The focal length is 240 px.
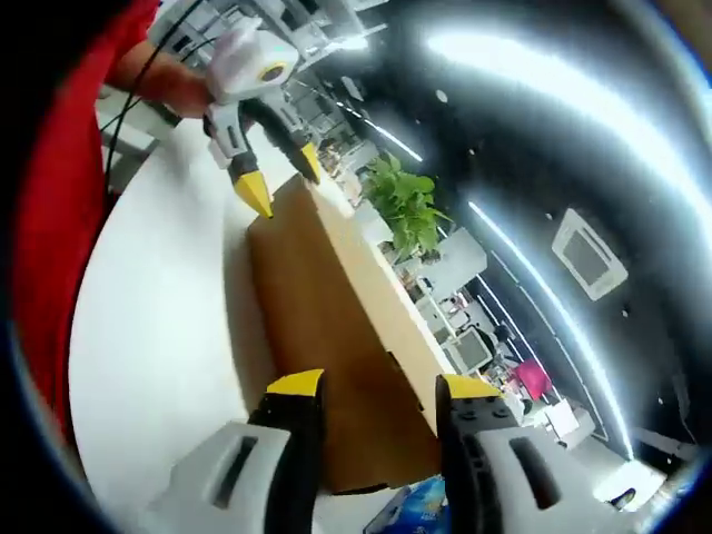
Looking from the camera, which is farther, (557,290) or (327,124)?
(327,124)

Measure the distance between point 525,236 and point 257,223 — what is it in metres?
3.657

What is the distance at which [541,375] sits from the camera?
8.240ft

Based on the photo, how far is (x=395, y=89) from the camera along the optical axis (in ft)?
10.828

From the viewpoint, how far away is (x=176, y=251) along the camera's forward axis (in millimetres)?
137

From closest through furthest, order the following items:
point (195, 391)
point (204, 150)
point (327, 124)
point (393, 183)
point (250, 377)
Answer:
point (195, 391) → point (250, 377) → point (204, 150) → point (393, 183) → point (327, 124)

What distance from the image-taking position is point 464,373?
7.556 feet

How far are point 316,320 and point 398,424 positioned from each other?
0.292ft

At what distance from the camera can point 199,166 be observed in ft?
0.720

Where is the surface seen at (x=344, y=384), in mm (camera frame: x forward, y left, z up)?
(132, 19, -70)

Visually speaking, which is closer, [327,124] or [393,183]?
[393,183]

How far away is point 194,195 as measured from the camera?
0.188 metres

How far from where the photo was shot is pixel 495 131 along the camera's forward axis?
2168 millimetres

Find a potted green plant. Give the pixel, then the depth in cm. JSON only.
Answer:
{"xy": [405, 200], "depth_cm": 72.2}

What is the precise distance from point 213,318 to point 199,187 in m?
0.169

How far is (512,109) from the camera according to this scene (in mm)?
1667

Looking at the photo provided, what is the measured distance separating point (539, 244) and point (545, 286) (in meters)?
0.821

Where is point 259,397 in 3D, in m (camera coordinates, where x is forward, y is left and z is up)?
(0.136, 0.082, -0.091)
